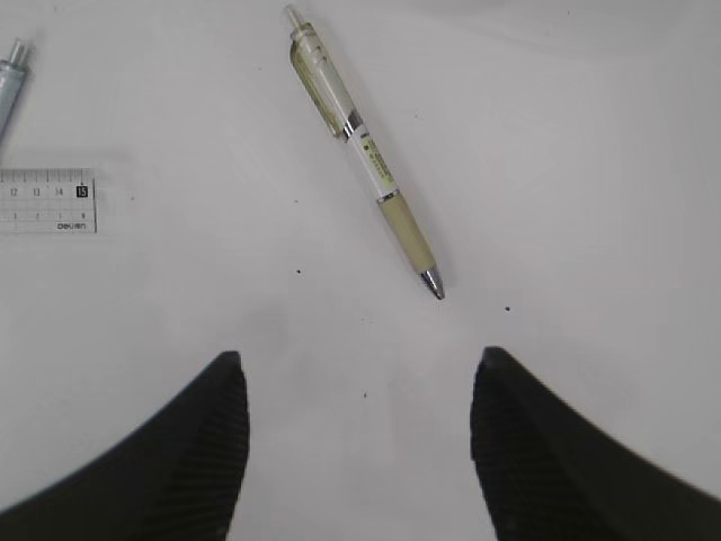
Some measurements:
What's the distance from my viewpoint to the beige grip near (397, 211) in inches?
9.9 in
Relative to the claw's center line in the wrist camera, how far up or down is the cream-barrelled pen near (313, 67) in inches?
1.8 in up
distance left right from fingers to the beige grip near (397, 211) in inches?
0.8 in to the right
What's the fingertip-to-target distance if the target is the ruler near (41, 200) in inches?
8.0 in
